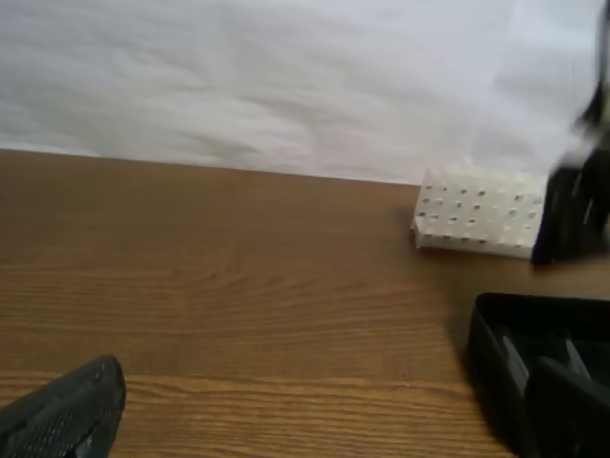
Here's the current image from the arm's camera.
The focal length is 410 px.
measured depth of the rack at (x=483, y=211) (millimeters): 466
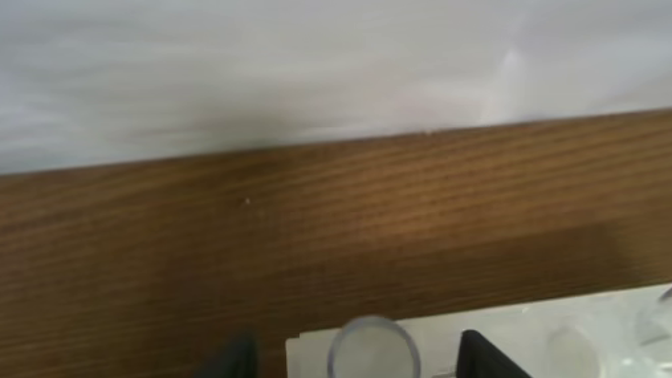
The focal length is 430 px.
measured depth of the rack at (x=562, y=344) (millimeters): 195
